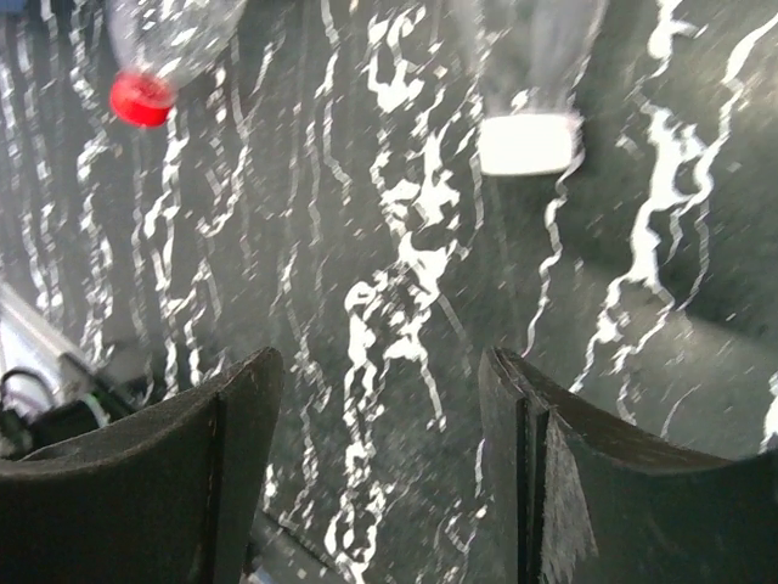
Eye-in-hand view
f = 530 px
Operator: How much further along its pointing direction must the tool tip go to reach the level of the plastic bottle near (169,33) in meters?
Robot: 0.195
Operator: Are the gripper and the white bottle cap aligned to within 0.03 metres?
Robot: no
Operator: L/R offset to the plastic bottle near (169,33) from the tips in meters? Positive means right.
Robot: -0.110
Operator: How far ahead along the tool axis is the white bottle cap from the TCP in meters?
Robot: 0.069
